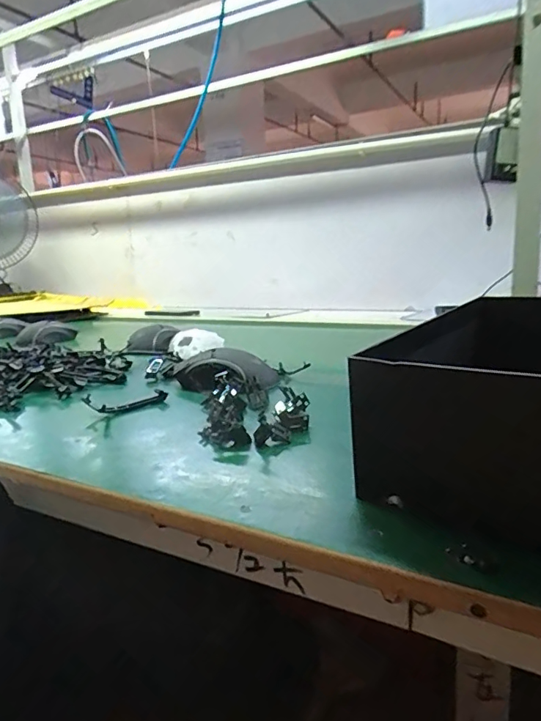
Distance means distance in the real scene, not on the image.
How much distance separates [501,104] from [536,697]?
943mm

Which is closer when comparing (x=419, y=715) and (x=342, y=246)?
(x=419, y=715)

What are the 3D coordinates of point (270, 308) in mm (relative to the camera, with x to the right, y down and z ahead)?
(1, -142, 1339)

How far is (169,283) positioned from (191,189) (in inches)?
11.12

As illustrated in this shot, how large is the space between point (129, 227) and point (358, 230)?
0.703 meters

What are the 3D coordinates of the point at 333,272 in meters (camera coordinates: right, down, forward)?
(0.166, -0.230, 1.294)

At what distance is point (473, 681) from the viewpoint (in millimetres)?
492

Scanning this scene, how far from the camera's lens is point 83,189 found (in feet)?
5.279

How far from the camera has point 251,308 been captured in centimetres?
135.7

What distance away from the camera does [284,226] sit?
1369 mm

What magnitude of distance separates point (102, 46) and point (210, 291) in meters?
1.206

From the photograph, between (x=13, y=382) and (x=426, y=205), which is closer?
(x=13, y=382)

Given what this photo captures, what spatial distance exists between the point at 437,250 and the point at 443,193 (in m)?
0.113

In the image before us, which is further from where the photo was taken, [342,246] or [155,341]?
[342,246]

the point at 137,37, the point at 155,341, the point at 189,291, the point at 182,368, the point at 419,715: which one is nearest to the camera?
the point at 182,368

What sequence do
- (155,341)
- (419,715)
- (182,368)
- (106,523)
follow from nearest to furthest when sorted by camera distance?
(106,523) → (182,368) → (155,341) → (419,715)

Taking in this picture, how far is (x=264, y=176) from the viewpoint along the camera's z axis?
4.608ft

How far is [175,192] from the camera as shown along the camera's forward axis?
1.469 meters

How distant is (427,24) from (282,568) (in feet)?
4.407

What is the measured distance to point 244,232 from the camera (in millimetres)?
1401

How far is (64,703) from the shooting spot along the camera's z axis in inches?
30.24

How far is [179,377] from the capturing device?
1.763 ft

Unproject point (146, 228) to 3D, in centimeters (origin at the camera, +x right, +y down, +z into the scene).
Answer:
(-36.6, -38.9, 146.2)
